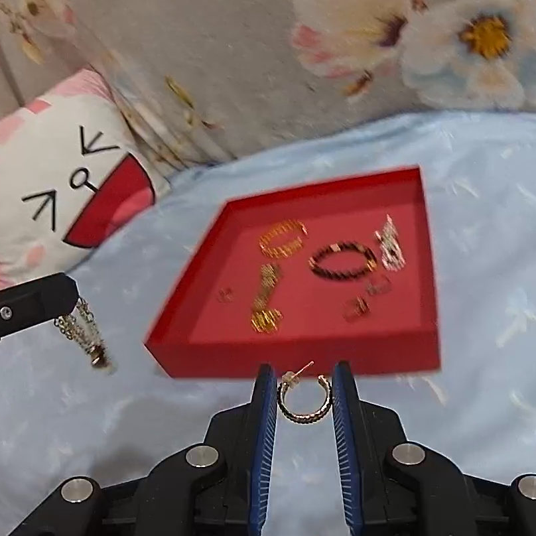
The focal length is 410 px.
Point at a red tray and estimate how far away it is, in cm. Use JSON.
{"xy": [304, 298], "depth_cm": 39.7}
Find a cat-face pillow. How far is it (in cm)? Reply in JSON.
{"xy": [46, 182], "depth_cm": 56.5}
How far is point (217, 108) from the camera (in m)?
0.630
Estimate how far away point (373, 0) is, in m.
0.430
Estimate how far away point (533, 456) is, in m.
0.211
